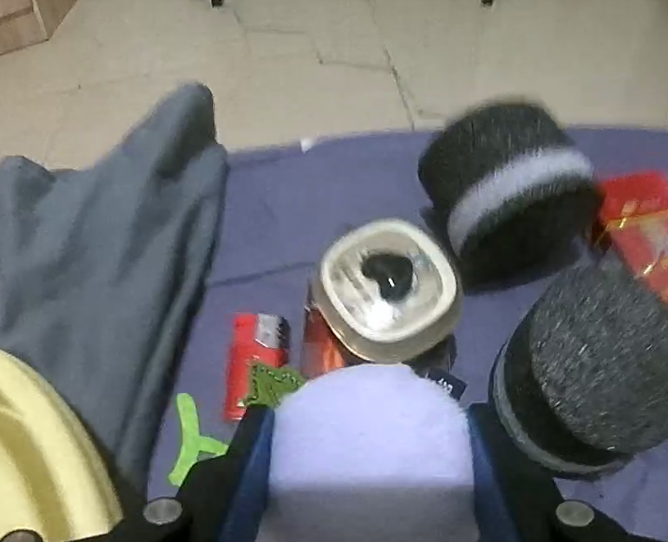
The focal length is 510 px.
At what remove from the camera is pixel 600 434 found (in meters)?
0.12

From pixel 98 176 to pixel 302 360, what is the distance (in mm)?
148

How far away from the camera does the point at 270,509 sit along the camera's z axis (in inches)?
4.09

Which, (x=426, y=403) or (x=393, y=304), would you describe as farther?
(x=393, y=304)

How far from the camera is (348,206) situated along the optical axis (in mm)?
249

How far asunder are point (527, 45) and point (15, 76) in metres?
1.50

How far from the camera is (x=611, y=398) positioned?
13.0cm

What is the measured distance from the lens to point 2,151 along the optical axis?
0.98 metres

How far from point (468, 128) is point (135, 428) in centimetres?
17.1

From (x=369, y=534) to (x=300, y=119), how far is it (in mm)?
1008

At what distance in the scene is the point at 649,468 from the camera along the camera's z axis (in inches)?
6.53

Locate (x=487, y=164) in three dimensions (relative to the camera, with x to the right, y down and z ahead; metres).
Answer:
(0.056, -0.039, 0.174)

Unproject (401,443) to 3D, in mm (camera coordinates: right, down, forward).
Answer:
(14, 37, 103)

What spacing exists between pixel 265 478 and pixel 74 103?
124.9cm

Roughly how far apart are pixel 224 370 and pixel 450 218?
11.1 centimetres

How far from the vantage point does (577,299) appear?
145 millimetres

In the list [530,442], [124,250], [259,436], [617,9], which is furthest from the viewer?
[617,9]

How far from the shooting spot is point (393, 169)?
0.26m

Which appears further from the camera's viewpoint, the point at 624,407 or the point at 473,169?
the point at 473,169

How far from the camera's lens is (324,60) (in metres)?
1.16

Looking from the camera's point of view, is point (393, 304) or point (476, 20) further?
point (476, 20)

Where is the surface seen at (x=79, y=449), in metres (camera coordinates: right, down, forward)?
(-0.086, 0.058, 0.143)

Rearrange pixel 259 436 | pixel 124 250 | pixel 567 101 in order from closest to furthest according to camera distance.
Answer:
pixel 259 436 < pixel 124 250 < pixel 567 101
